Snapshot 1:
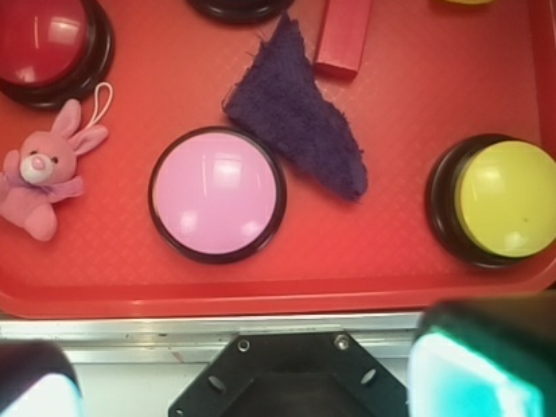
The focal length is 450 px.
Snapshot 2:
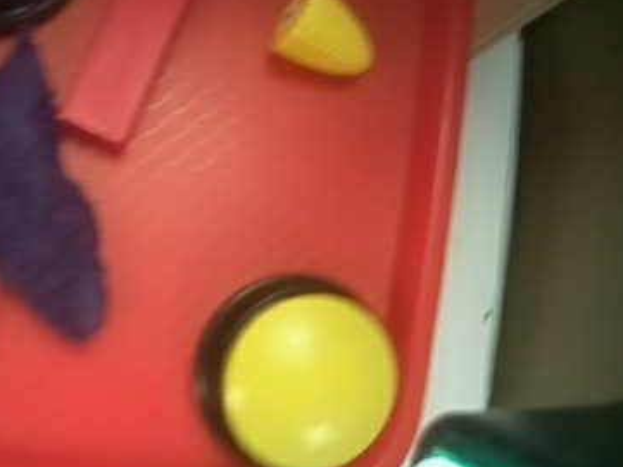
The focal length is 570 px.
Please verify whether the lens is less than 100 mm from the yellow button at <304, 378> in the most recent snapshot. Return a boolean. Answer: False
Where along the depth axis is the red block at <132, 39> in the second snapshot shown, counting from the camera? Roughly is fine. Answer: 252 mm.
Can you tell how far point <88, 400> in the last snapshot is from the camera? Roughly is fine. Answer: About 235 mm from the camera.
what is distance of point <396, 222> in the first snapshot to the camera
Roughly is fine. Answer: 314 mm, roughly.
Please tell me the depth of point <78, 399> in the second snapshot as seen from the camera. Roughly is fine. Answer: The camera is 233 mm from point <78, 399> in the second snapshot.
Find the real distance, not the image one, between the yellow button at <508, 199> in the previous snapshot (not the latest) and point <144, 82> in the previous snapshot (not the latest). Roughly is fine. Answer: I get 255 mm.
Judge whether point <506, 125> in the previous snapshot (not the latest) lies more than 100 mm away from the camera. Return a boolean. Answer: True
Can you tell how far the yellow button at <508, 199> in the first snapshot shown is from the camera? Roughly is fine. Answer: I'd estimate 283 mm.
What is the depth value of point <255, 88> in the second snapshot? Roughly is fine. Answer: 279 mm.
